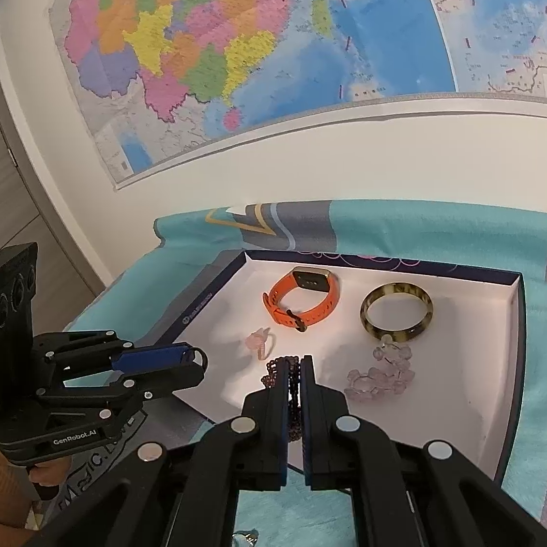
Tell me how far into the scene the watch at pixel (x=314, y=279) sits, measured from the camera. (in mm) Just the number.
285
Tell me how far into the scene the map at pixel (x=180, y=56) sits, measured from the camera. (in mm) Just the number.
295
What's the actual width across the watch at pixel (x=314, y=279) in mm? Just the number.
68
